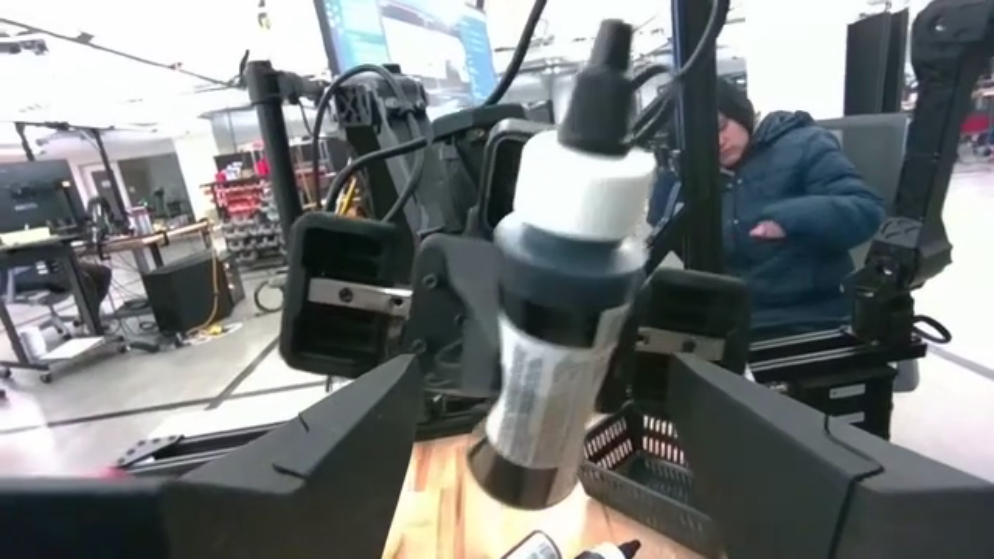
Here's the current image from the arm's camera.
I need the offset from my fingertips to the bottle at [552, 295] along my own left/right, up/down and forward/back axes. Use centimetres. Digits only. Use signs: + is right and up and forward.
=> (0.0, 1.9, -0.2)
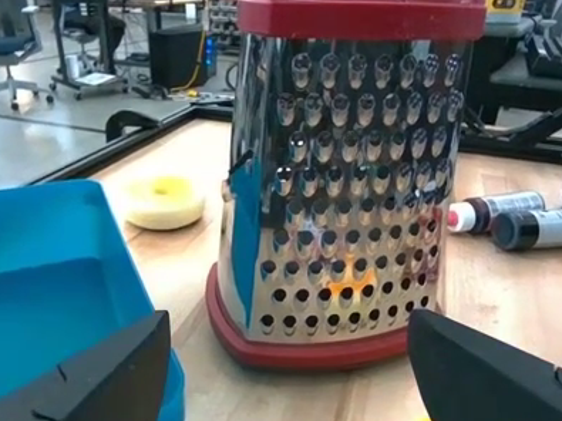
I need the offset from my fingertips to the grater at [339, 187] along my own left/right, up/down and forward/back axes. Use centimetres. Digits only. Count right and up and forward as positive.
=> (3.5, 0.4, 13.4)
